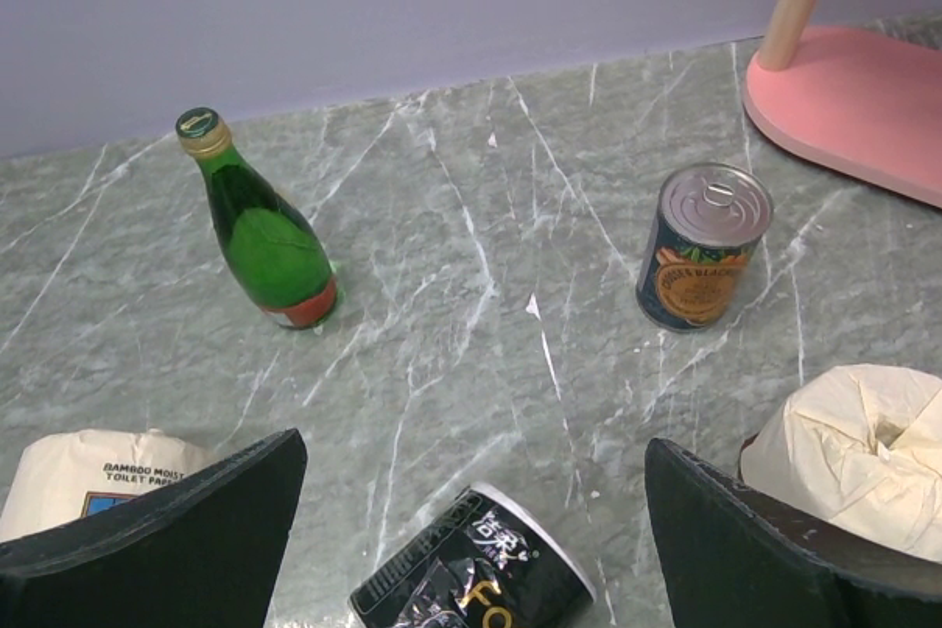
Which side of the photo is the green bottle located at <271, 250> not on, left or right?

right

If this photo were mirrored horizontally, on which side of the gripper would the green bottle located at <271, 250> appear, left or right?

right

